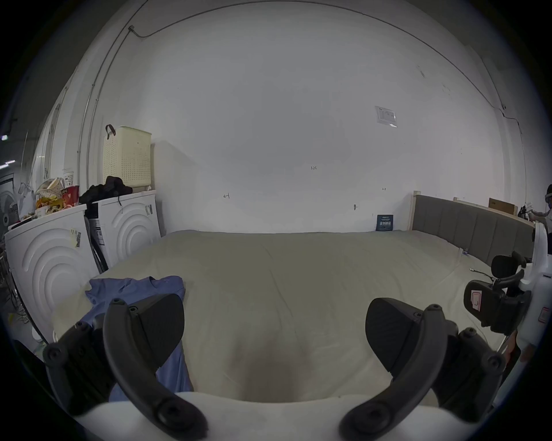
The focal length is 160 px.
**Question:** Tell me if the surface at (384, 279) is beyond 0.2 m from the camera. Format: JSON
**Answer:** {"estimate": true}

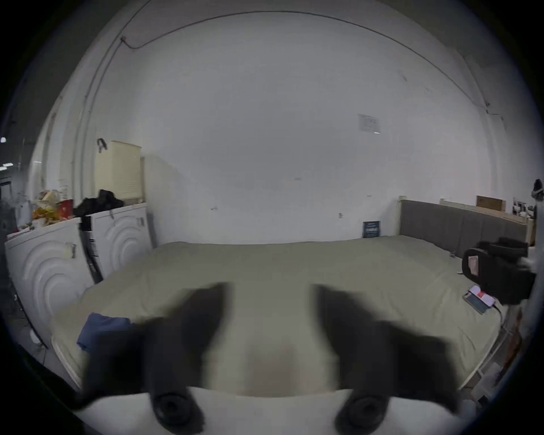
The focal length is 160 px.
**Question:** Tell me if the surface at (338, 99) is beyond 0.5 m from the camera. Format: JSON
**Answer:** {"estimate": true}

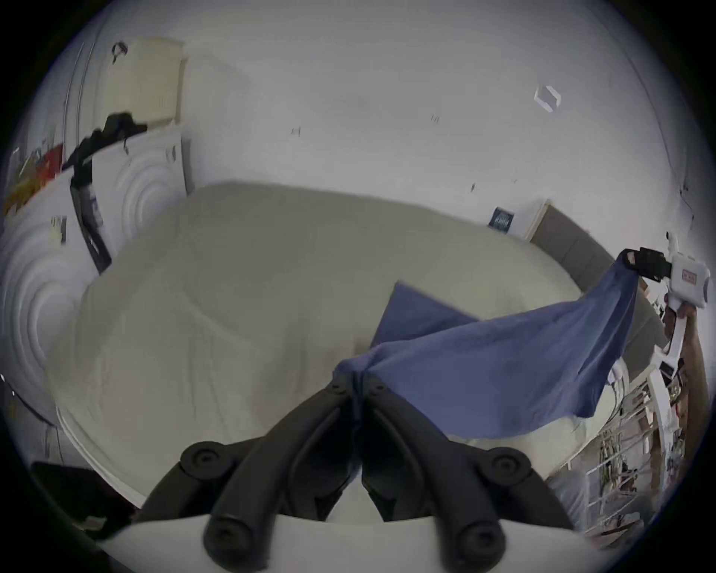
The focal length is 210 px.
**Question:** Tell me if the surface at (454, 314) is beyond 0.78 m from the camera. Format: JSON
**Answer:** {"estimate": false}

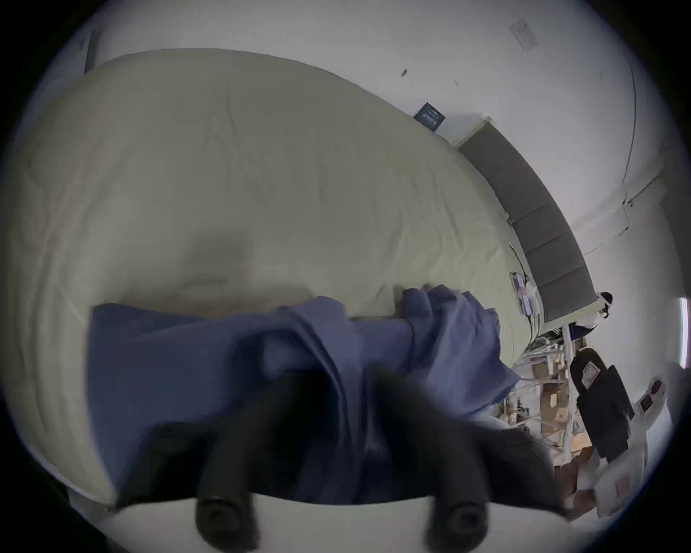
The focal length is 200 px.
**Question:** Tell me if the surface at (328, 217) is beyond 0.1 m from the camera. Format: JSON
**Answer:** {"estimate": true}

